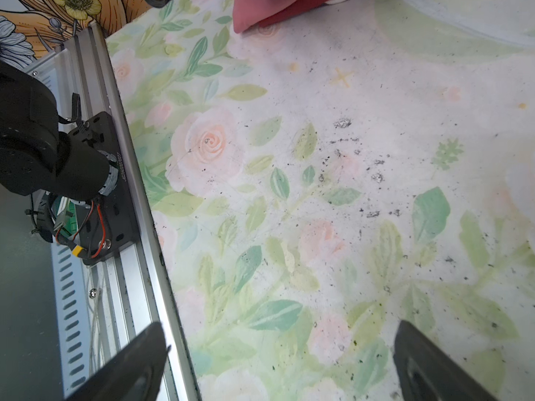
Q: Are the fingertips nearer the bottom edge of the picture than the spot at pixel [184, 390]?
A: no
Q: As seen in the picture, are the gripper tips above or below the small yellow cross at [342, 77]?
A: below
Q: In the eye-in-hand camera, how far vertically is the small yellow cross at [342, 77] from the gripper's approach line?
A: 0.074m up
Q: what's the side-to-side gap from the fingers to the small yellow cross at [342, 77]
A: 0.078m right
